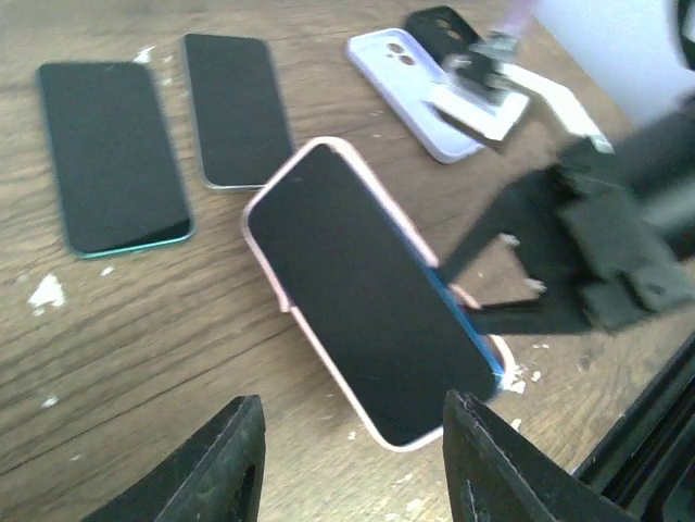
(1) Would you say the case at pixel <389, 57> is less than 0.6 meters from the gripper's fingertips?
[A] No [B] Yes
Solution: B
(2) teleop check: sideways distance from claw to the black phone at pixel <387, 326> in m?
Solution: 0.016 meters right
(3) How far forward, along the gripper's axis, is the black phone at pixel <387, 326> from the tips of the jaws?
[A] 0.159 meters [B] 0.099 meters
Solution: B
